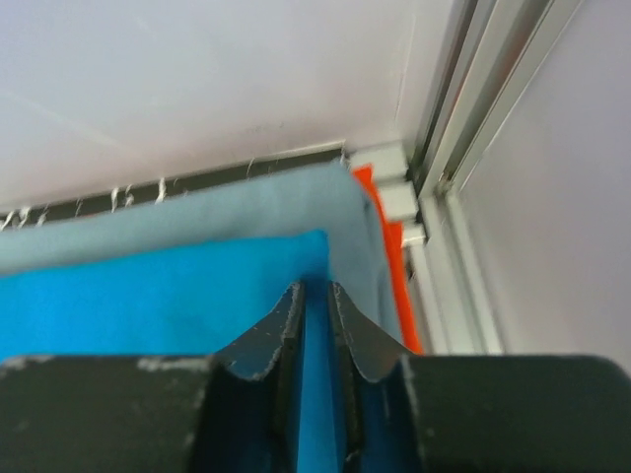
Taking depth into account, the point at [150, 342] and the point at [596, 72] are 187mm apart.
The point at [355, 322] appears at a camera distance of 102mm.
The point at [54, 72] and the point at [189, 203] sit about 80mm from each other.
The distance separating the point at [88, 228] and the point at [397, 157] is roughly 190mm.
